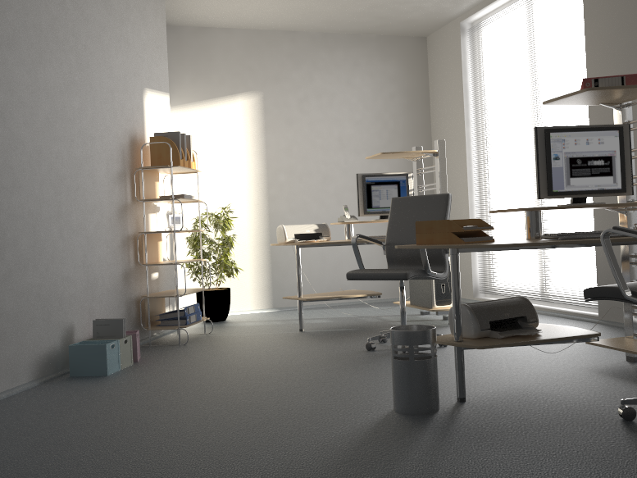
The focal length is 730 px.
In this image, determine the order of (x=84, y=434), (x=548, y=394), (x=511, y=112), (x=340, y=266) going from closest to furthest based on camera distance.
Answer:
(x=84, y=434) → (x=548, y=394) → (x=511, y=112) → (x=340, y=266)

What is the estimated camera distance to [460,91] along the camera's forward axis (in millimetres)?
7571

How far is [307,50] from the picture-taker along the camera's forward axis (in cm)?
785

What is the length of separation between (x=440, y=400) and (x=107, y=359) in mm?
2173

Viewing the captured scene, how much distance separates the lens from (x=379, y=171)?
319 inches

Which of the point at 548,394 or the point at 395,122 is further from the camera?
the point at 395,122

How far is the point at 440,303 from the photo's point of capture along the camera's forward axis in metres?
5.97

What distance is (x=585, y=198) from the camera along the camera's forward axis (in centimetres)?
381

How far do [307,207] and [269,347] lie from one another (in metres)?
2.79

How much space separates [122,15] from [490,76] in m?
3.51

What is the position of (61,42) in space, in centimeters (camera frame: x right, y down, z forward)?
(-168, -129, 481)

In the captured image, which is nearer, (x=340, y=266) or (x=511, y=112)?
(x=511, y=112)

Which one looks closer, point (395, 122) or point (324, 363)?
point (324, 363)

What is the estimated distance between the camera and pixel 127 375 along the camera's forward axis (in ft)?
14.8

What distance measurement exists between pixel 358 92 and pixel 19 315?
4819 millimetres

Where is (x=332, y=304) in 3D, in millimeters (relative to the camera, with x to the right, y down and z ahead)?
(153, 711, 7905)

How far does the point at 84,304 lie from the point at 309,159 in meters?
3.50

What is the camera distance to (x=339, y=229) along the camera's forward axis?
313 inches

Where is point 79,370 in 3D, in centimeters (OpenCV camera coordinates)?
(-147, 81, 455)

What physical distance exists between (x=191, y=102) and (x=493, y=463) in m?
5.79

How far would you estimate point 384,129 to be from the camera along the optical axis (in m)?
8.11

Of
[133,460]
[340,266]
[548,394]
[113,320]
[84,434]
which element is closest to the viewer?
[133,460]

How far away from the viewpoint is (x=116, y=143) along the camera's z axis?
5.54 meters
